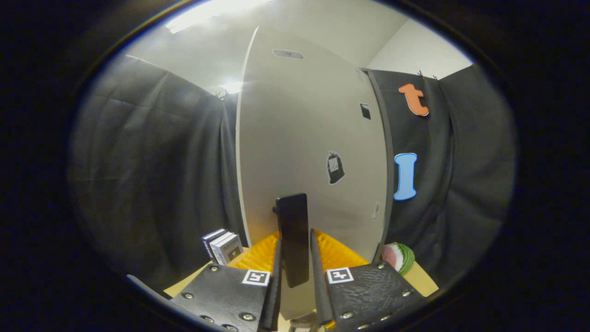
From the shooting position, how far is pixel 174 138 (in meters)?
0.588

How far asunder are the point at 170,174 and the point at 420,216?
1.454 meters

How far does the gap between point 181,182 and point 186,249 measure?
17.91 inches

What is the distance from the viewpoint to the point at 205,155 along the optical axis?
0.803 metres

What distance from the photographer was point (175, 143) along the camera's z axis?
1.983 feet

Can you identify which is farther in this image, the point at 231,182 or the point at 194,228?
the point at 231,182

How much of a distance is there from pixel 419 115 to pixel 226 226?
4.771 ft

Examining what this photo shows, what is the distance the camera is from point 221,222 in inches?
33.91

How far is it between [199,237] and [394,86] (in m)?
1.572

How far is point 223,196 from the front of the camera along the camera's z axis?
90.3cm

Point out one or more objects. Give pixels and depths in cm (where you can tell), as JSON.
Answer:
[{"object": "small dark sticker", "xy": [335, 168]}, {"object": "watermelon-slice toy", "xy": [399, 256], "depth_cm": 45.3}, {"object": "dark strip", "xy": [389, 152]}, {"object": "tan tabletop", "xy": [421, 276]}]

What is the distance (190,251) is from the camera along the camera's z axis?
1.934ft

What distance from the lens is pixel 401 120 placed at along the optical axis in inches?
25.79

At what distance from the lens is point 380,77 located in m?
0.655

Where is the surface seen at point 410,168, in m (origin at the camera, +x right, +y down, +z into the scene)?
(0.612, -0.025, 0.675)

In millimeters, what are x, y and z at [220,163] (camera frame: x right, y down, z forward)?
(-523, -62, 908)

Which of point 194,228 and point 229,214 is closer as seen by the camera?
point 194,228
